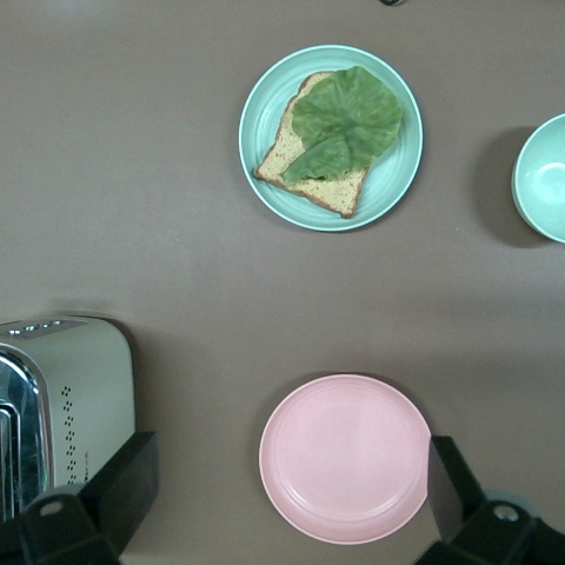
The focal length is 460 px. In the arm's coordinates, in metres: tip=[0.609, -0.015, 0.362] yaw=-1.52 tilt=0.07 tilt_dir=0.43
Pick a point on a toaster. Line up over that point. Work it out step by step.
Toaster: at (39, 393)
Spot straight below the gripper: (324, 334)
Error right in the picture ≈ -0.225 m
Error up in the picture ≈ -0.023 m
Picture right, in the arm's axes = (cos(yaw), sin(yaw)) = (cos(-1.52), sin(-1.52)) = (0.051, -0.999)
Picture up, in the arm's axes = (-sin(yaw), cos(yaw)) = (0.999, 0.051)
Move = error right · picture right + error up · picture up = -0.225 · (0.051, -0.999) + (-0.023) · (0.999, 0.051) = (-0.034, 0.224) m
Target = tip + move = (0.609, -0.015) + (-0.034, 0.224) = (0.575, 0.209) m
Distance to move = √((-0.034)² + 0.224²) = 0.227 m
Lined up before the move (within 0.02 m)? 0.227 ≥ 0.02, so no
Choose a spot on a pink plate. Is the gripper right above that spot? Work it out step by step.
Pink plate: at (345, 441)
Spot straight below the gripper: (324, 334)
Error right in the picture ≈ 0.021 m
Error up in the picture ≈ -0.129 m
Picture right, in the arm's axes = (cos(yaw), sin(yaw)) = (cos(-1.52), sin(-1.52)) = (0.051, -0.999)
Picture up, in the arm's axes = (-sin(yaw), cos(yaw)) = (0.999, 0.051)
Move = error right · picture right + error up · picture up = 0.021 · (0.051, -0.999) + (-0.129) · (0.999, 0.051) = (-0.128, -0.028) m
Target = tip + move = (0.609, -0.015) + (-0.128, -0.028) = (0.481, -0.043) m
Distance to move = √((-0.128)² + (-0.028)²) = 0.131 m
Lined up (within 0.02 m)? 0.131 ≥ 0.02, so no
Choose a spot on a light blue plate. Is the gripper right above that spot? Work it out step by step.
Light blue plate: at (392, 173)
Spot straight below the gripper: (324, 334)
Error right in the picture ≈ 0.080 m
Error up in the picture ≈ 0.178 m
Picture right, in the arm's axes = (cos(yaw), sin(yaw)) = (cos(-1.52), sin(-1.52)) = (0.051, -0.999)
Picture up, in the arm's axes = (-sin(yaw), cos(yaw)) = (0.999, 0.051)
Move = error right · picture right + error up · picture up = 0.080 · (0.051, -0.999) + 0.178 · (0.999, 0.051) = (0.182, -0.071) m
Target = tip + move = (0.609, -0.015) + (0.182, -0.071) = (0.791, -0.086) m
Distance to move = √(0.182² + (-0.071)²) = 0.195 m
Lined up (within 0.02 m)? 0.195 ≥ 0.02, so no
